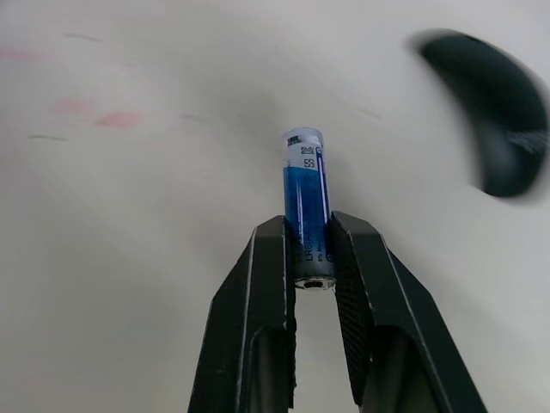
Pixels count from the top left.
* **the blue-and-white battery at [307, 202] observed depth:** 9.7 centimetres.
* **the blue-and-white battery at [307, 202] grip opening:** 1.3 centimetres.
